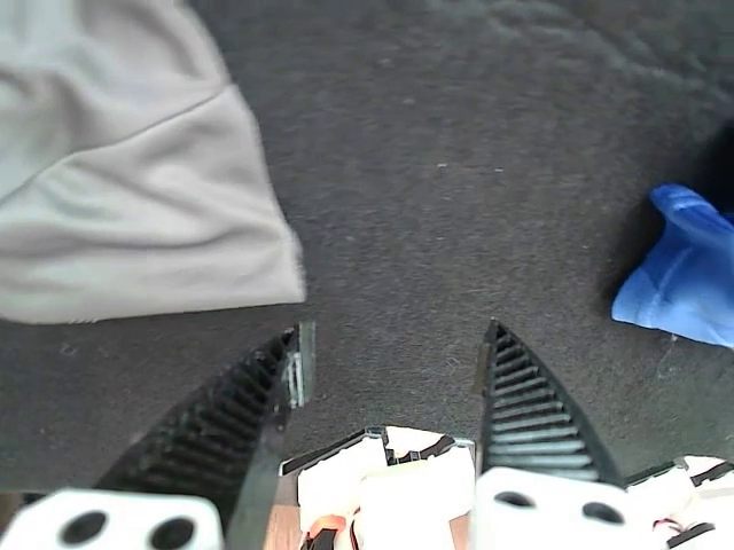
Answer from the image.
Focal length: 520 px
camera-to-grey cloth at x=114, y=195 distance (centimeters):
15.6
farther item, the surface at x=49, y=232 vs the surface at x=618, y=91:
surface at x=618, y=91
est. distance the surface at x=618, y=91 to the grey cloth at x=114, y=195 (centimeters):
17.1
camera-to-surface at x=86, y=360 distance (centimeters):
22.7
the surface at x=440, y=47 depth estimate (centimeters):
16.3
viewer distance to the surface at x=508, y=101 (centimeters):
17.8
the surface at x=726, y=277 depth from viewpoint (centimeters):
19.6
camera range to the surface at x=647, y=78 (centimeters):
18.2
